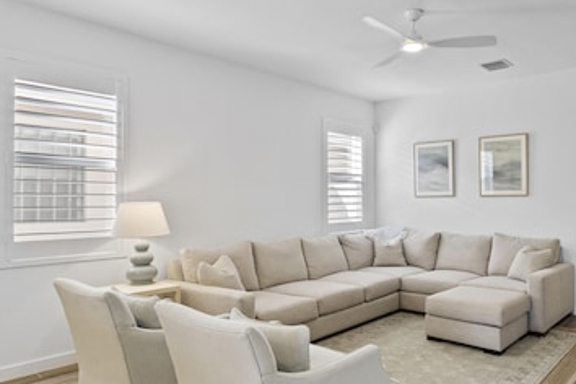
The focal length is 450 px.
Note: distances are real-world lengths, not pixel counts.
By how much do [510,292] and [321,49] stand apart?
2.96m

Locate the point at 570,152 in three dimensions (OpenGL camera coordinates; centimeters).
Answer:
(321, 45, -477)

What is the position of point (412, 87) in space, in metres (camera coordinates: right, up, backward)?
(1.67, 1.37, -5.87)

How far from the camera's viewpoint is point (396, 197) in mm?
6559

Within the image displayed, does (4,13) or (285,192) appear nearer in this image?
(4,13)

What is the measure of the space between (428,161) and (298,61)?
94.2 inches

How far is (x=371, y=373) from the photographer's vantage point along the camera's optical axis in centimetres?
202

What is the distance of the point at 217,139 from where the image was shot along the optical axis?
4925 mm

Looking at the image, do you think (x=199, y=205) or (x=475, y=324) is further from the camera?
(x=199, y=205)

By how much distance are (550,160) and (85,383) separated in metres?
4.97

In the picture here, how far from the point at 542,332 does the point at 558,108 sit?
2.58 metres

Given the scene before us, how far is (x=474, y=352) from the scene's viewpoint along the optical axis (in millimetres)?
3678

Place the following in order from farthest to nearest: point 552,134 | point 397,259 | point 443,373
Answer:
point 397,259, point 552,134, point 443,373

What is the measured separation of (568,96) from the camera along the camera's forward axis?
481 cm

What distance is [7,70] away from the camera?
3.72 meters

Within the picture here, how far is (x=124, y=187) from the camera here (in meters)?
4.23

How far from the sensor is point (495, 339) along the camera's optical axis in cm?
358

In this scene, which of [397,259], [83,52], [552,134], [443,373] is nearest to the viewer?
[443,373]

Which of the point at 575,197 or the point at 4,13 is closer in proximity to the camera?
the point at 4,13

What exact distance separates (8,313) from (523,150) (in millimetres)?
5292

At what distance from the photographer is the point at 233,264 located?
4.37 meters

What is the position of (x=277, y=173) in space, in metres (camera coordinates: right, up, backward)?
(-0.09, 0.21, -5.50)

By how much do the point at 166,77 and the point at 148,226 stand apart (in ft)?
5.07
